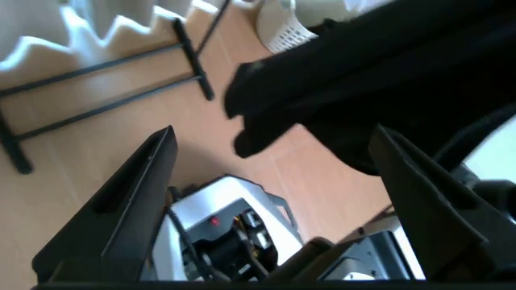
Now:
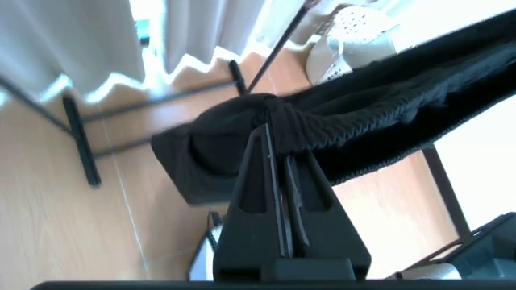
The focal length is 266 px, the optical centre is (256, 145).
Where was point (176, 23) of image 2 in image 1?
out of view
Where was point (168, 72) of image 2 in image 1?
[100, 35]
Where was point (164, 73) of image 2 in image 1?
[95, 37]
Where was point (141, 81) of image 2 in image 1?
[65, 45]
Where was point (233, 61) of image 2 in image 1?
[177, 20]
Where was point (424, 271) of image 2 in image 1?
[385, 226]
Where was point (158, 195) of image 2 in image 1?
[106, 175]
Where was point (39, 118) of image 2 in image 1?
out of view
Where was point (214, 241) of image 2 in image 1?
[175, 217]
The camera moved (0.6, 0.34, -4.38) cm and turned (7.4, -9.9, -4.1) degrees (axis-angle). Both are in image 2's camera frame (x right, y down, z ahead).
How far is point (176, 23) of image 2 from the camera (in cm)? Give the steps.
In image 1: out of view, so can't triangulate
Depth ~ 91.4 cm
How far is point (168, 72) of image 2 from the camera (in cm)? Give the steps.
In image 1: (100, 35)
Lens distortion: small
Without the rotation = (100, 35) rotated by (-7.4, 9.9, 4.1) degrees = (168, 72)
Parallax in x = 168 - 168 = 0 px, too small to triangulate
Depth ~ 118.8 cm
